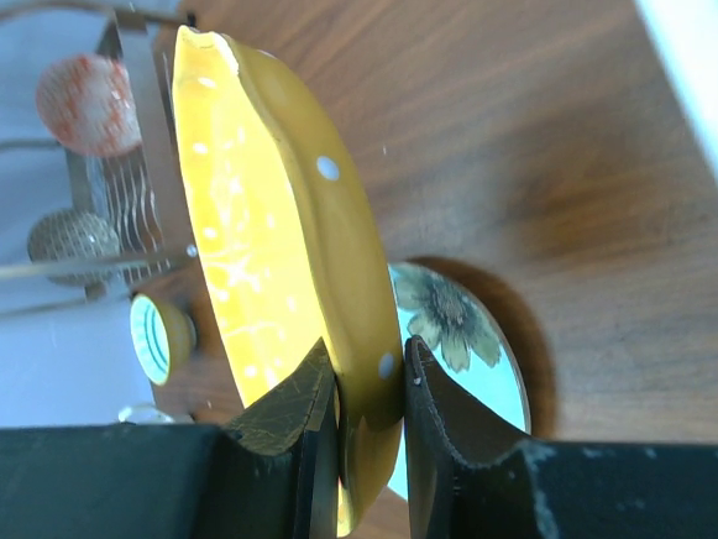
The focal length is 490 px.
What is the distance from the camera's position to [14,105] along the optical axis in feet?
2.422

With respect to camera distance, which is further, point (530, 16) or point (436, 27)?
point (436, 27)

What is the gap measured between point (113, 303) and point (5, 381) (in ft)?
0.617

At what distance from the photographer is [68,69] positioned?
0.572 metres

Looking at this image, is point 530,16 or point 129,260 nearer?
point 530,16

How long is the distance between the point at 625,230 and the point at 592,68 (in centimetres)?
9.0

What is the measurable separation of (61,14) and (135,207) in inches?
8.90

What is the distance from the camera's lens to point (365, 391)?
0.382ft

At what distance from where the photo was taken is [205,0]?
53.4 centimetres

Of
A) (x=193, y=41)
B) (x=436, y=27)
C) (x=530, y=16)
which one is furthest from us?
(x=436, y=27)

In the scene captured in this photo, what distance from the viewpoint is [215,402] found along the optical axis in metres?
0.674

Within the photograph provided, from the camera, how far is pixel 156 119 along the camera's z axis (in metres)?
0.532

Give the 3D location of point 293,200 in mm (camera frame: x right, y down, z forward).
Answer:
(-15, -15, 111)

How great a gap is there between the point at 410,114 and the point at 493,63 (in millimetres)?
72

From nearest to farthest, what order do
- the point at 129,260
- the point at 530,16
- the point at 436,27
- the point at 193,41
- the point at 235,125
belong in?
the point at 193,41 < the point at 235,125 < the point at 530,16 < the point at 436,27 < the point at 129,260

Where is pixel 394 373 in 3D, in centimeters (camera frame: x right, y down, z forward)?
(0.9, 2.6, 12.2)

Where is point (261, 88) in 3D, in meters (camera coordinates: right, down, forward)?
(-0.024, -0.045, 0.124)

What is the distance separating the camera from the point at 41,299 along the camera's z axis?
77.0 cm

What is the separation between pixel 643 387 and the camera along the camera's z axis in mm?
265

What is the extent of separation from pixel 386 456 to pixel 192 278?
58.3cm

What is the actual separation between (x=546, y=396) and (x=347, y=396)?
239 millimetres

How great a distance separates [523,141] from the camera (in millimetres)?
296

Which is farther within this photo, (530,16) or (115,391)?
(115,391)
